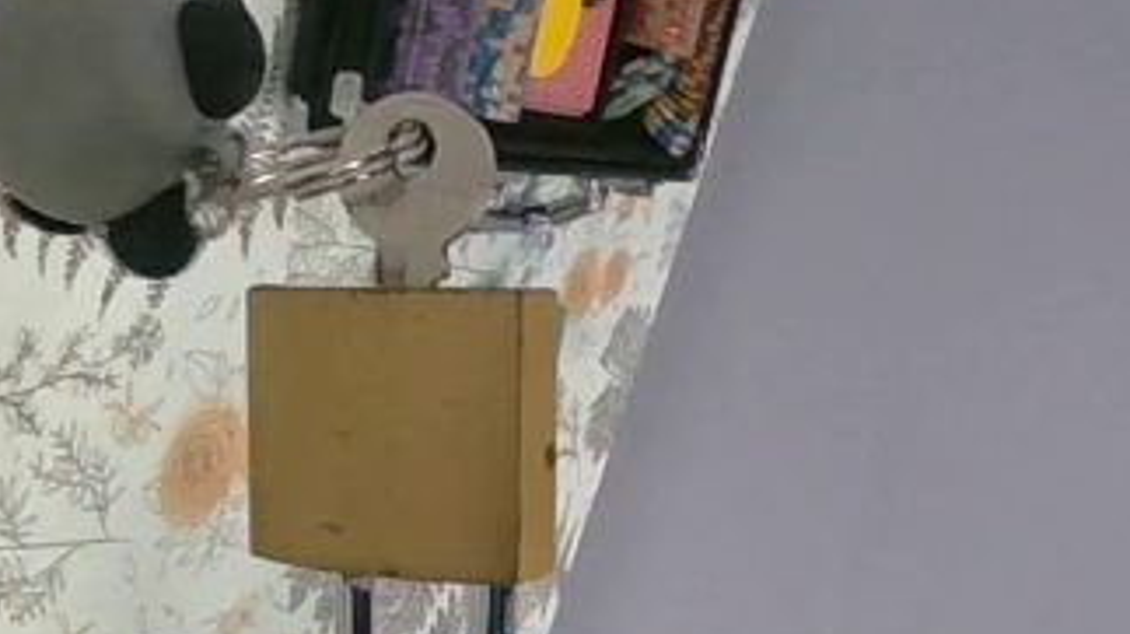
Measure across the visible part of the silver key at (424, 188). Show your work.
True size ≈ 1.7 cm
Opposite edges: (418, 94), (431, 286)
Size in pixels = √((431 − 418)² + (286 − 94)²) = 192 px
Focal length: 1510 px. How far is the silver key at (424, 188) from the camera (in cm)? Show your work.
Depth = focal length × true size / size in pixels = 1510 × 1.7 / 192 = 13.4 cm
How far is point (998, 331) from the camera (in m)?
0.81
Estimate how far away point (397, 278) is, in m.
0.13
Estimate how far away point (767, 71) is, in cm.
86.4
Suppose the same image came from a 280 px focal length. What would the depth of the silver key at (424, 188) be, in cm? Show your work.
Depth = focal length × true size / size in pixels = 280 × 1.7 / 192 = 2.5 cm
